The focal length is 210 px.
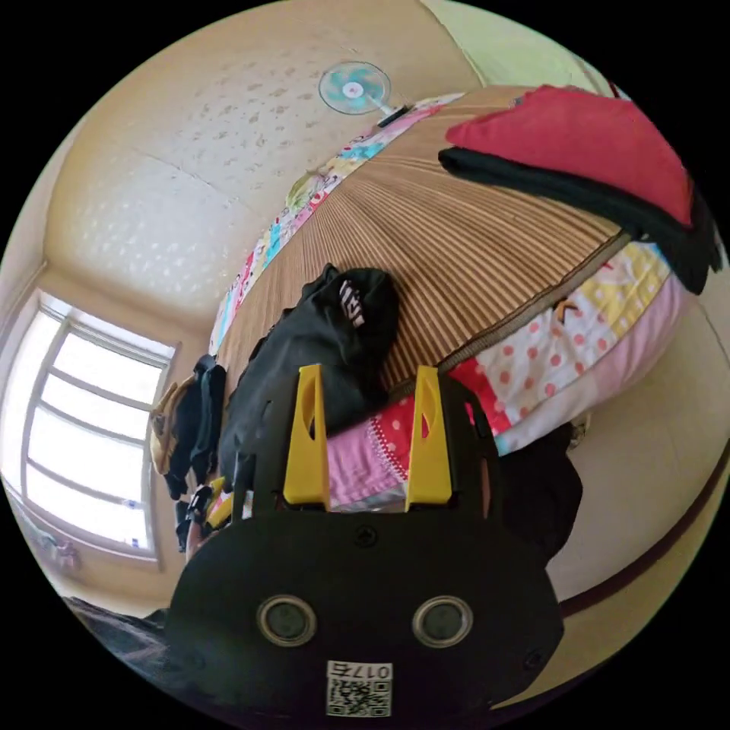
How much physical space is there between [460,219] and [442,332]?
0.180 m

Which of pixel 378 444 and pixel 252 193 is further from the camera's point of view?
pixel 252 193

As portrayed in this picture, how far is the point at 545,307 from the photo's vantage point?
0.136m

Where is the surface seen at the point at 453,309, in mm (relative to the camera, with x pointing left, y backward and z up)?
(-89, -195, 61)

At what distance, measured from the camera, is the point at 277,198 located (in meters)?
1.169

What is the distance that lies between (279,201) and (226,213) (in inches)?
16.53

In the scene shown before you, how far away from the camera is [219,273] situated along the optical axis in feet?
4.860

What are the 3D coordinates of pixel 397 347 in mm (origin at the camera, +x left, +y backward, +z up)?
(-36, -229, 26)

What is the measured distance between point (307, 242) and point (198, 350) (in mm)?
1892

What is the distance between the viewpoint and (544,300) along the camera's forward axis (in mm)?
137

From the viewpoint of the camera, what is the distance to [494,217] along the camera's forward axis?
0.193 metres

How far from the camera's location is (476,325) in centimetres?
17.4

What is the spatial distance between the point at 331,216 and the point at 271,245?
27.03 inches

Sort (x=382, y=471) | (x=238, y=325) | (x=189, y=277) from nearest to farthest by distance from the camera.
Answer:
(x=382, y=471)
(x=238, y=325)
(x=189, y=277)

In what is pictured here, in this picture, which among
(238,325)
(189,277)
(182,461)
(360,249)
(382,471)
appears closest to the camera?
(382,471)

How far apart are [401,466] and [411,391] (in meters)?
0.074

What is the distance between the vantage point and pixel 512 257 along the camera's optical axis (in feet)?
0.549

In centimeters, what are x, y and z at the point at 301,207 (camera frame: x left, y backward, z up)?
(34.7, -93.5, 89.8)

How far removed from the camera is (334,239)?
453 millimetres

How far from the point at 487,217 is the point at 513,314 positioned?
0.504 feet

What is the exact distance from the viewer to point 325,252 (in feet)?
1.513

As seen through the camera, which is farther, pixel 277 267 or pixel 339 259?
pixel 277 267

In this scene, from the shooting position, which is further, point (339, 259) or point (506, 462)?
point (339, 259)
